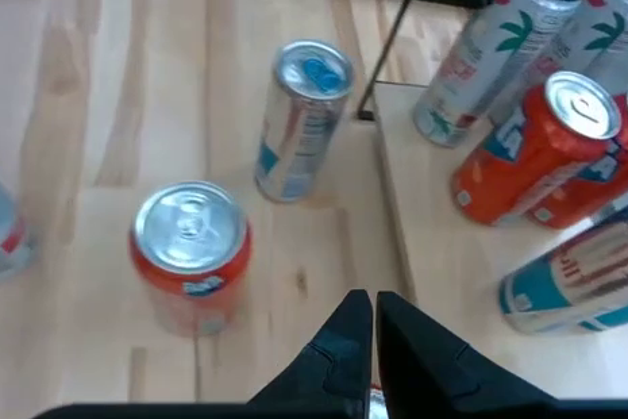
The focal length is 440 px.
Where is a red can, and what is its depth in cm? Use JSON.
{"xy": [554, 134], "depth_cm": 27.4}
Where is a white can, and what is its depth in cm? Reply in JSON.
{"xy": [509, 30], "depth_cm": 29.7}
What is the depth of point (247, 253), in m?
0.242
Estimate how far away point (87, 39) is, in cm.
40.2
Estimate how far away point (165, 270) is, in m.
0.215
